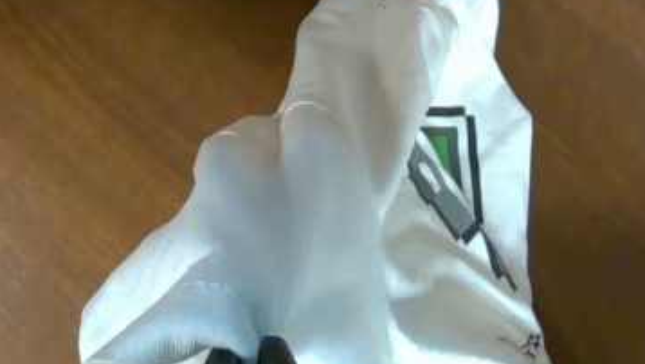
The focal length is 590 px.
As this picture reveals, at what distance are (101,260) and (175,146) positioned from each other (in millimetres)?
89

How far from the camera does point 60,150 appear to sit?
0.38 m

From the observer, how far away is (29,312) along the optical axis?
36.4 centimetres

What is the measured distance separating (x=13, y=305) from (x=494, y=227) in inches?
12.43

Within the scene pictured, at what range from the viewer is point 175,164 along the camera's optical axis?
385 mm

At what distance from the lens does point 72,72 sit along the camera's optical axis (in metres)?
0.38

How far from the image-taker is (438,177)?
37.5cm

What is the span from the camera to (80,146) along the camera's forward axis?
378 mm

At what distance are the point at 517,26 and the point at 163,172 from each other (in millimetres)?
269

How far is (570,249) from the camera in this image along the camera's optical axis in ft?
1.37

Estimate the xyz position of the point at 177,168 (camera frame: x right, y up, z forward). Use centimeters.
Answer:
(-9.8, 0.9, 38.5)

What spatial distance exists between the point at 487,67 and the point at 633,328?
0.661 ft

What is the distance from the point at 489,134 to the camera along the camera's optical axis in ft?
1.28

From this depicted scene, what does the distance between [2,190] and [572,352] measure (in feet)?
1.29

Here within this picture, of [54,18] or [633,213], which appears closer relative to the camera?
[54,18]

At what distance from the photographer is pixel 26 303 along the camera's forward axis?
36.4cm

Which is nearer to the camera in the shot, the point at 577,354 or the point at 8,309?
the point at 8,309

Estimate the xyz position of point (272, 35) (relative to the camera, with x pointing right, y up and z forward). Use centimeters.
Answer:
(-3.5, 10.2, 40.3)

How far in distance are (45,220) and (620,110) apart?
0.40m

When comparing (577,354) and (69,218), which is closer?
(69,218)

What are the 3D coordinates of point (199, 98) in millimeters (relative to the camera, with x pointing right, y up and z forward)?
(-85, 57, 392)
